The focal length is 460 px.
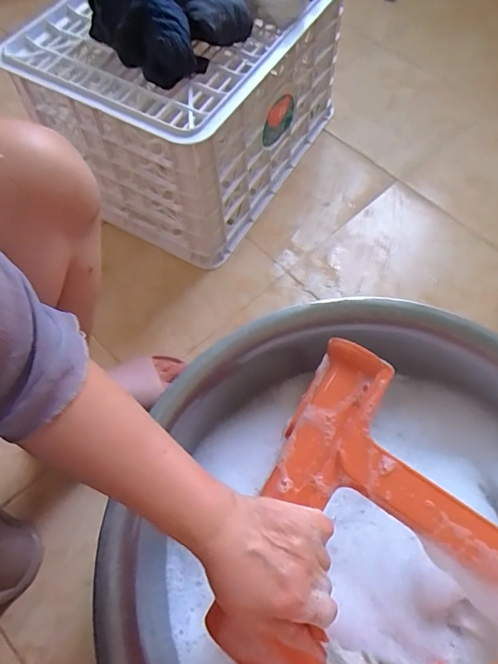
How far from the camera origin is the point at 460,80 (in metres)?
0.96

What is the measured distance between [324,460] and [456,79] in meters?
0.96

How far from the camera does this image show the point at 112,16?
56.7 centimetres

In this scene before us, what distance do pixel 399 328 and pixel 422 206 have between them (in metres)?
0.37

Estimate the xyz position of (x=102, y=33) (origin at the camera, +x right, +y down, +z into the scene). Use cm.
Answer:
(-19.4, -39.7, 61.3)

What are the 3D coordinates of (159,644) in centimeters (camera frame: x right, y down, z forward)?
(-9.8, 34.3, 51.1)

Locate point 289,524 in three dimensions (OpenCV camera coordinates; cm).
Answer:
(3.0, 14.4, 34.4)

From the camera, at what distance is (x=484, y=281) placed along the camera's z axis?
0.76 m

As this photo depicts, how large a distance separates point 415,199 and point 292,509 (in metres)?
0.67

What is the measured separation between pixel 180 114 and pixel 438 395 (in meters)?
0.49

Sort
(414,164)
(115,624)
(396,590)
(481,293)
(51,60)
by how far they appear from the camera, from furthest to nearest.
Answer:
(414,164), (481,293), (51,60), (396,590), (115,624)

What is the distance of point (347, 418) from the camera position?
0.38 meters

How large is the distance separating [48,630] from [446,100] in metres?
1.14

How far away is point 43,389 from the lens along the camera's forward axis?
0.31 m

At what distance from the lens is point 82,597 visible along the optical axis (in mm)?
571

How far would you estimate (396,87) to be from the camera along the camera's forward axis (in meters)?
1.00

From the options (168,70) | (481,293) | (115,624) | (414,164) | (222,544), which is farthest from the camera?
(414,164)

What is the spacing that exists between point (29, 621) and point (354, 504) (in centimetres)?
41.2

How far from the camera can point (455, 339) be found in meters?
0.56

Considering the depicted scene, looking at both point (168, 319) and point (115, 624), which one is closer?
point (115, 624)

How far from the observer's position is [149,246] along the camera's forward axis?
80.0 cm

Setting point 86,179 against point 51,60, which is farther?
point 51,60

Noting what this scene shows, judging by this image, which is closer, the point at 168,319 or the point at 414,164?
the point at 168,319
